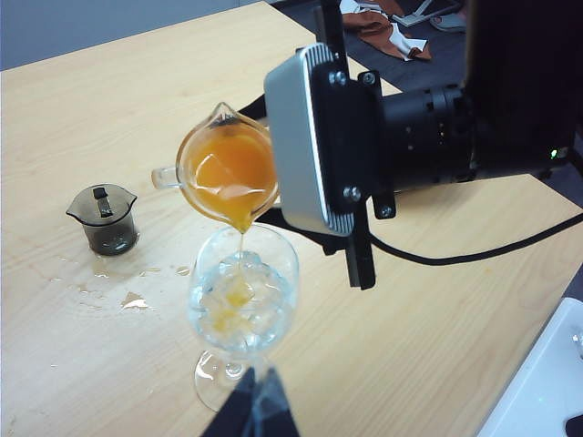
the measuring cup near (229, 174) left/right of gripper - Left.
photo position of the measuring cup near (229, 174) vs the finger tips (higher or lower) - Higher.
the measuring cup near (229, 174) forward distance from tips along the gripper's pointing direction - 15.6 cm.
